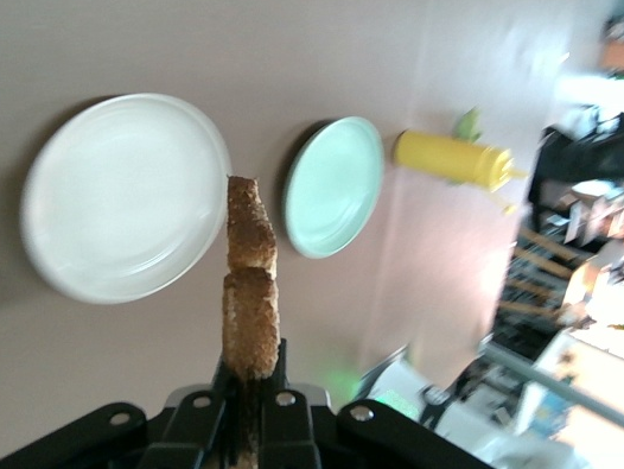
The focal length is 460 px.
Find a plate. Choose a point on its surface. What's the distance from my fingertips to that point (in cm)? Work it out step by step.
Where the fingertips would meet: pixel (256, 365), depth ≈ 16.4 cm
Plate: pixel (123, 204), depth ≈ 42.1 cm
Ahead = object depth - fingertip depth = 42.1 - 16.4 = 25.7 cm
Right of the fingertips ≈ -13.8 cm
Down from the fingertips ≈ -5.0 cm
Straight-line distance = √(ahead² + right² + down²) = √(25.7² + (-13.8)² + (-5.0)²) = 29.6 cm
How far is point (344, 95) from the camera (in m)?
0.636
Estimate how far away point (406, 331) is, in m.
1.029
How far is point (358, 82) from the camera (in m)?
0.651
